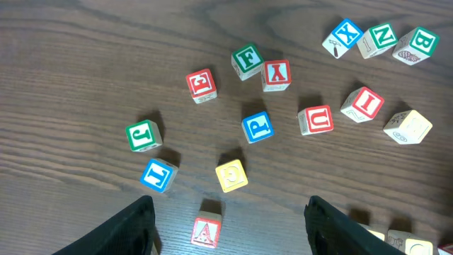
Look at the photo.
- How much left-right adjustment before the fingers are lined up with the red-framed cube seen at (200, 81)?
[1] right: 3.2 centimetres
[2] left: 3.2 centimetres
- 2
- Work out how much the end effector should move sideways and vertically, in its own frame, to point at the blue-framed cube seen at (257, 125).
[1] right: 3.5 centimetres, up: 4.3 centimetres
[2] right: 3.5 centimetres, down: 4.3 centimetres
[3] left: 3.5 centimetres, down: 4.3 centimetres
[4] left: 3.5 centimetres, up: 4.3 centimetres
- 2
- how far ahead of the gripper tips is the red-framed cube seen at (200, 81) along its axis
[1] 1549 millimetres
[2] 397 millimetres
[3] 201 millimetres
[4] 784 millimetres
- 3
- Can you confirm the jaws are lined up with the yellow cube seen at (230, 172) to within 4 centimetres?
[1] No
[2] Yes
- 1
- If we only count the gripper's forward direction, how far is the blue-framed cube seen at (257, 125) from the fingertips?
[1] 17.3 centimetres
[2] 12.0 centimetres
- 1
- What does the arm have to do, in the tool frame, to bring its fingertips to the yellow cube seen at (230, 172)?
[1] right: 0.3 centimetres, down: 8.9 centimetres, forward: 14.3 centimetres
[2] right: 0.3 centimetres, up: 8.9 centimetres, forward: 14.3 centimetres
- 1
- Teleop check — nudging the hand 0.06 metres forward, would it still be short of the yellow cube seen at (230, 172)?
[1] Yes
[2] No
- 1
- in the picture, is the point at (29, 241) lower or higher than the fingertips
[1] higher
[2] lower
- 2
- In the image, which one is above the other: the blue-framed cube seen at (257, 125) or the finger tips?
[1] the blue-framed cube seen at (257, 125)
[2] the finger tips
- 1
